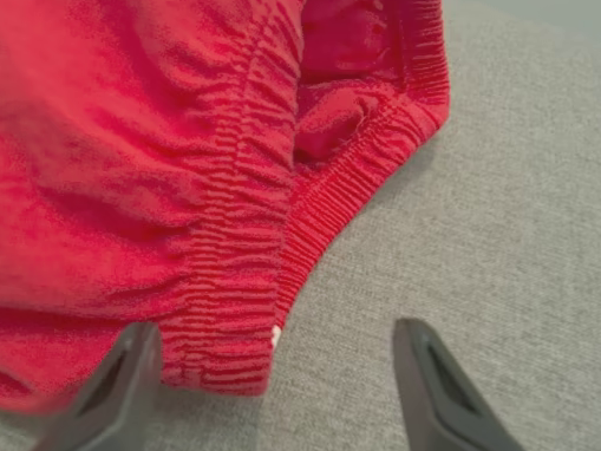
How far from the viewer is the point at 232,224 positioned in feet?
0.370

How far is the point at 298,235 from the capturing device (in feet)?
0.544

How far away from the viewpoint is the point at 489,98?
258mm

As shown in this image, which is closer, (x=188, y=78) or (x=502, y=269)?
(x=188, y=78)

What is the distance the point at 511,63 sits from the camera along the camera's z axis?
292 mm

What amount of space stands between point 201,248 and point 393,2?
122 mm

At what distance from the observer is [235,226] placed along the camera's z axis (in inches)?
4.45

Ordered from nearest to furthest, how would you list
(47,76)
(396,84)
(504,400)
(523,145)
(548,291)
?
(47,76), (504,400), (548,291), (396,84), (523,145)

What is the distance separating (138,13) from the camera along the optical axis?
0.113 metres

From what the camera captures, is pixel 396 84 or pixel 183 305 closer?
pixel 183 305

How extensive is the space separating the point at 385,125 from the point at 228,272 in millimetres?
96

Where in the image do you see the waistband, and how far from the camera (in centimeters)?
(229,340), 10.9 centimeters

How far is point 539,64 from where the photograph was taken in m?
0.299

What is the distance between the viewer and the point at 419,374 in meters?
0.096

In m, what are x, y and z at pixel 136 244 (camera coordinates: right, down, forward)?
(-0.032, 0.004, 0.111)

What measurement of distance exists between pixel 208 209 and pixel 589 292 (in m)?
0.131

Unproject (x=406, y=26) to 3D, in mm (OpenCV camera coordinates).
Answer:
(33, -63, 197)

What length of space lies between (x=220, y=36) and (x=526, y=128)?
16.8cm
